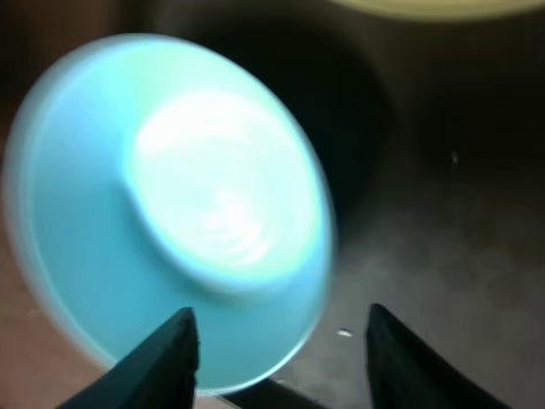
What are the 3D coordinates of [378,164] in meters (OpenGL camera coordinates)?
(0.040, 0.015, -0.137)

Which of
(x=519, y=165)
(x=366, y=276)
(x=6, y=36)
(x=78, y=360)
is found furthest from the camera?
(x=78, y=360)

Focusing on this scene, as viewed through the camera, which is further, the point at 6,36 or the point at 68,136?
the point at 6,36

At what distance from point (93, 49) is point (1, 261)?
5.38 inches

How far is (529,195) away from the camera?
0.12 metres

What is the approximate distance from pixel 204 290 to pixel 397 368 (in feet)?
0.34

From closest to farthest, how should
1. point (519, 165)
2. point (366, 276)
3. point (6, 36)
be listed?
point (519, 165) < point (366, 276) < point (6, 36)

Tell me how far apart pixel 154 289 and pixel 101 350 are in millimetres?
33

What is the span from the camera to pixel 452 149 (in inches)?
5.06

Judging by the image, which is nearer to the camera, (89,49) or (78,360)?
(89,49)

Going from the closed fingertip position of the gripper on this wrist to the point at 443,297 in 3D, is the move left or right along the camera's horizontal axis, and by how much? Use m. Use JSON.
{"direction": "right", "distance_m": 0.065}

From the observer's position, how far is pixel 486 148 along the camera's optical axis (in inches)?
4.93

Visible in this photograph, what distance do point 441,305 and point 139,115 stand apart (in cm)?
13.8

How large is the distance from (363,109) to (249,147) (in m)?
0.04

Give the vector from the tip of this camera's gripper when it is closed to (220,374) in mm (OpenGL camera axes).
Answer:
(-18, -25, -33)

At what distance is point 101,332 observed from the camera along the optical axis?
148 mm

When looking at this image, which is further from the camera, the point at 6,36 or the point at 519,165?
the point at 6,36

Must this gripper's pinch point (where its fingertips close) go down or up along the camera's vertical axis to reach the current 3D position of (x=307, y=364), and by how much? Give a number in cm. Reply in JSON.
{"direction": "down", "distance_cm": 3.7}

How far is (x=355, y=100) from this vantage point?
0.442 feet

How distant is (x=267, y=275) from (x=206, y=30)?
0.10 meters

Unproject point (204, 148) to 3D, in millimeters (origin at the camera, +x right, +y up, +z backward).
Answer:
(-27, 23, -149)

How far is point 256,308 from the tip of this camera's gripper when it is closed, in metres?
0.06

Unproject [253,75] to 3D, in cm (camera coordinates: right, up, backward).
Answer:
(-0.7, 5.0, -14.3)

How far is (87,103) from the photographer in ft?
0.42

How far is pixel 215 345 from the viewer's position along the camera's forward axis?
5.53 inches

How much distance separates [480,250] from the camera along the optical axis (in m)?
0.13

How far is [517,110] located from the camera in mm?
120
